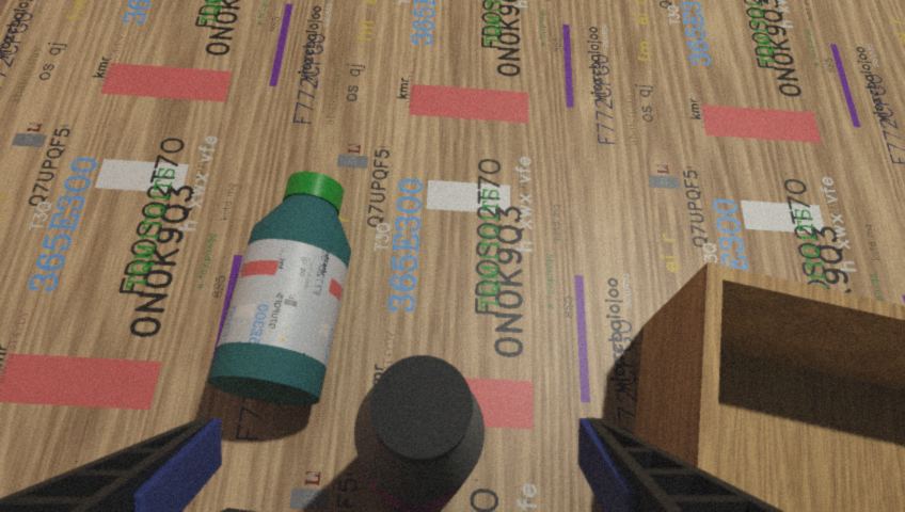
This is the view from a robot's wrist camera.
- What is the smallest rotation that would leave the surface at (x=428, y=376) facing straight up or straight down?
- 0 degrees
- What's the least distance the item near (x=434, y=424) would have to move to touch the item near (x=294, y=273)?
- 2.9 cm
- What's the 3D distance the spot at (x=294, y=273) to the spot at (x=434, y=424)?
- 13.2 cm
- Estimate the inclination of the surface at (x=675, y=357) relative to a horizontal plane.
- 90 degrees
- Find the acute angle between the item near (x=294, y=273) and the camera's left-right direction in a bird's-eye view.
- 83 degrees
